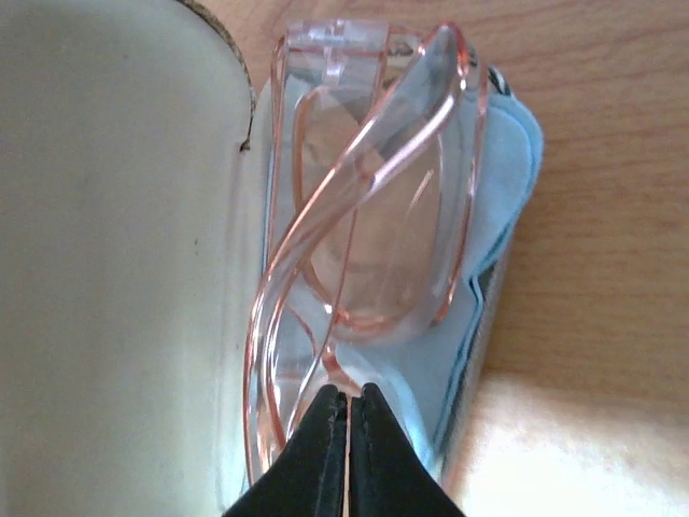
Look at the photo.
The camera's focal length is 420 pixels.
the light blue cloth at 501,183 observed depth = 8.4 cm
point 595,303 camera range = 8.3 cm
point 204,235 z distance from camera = 11.1 cm
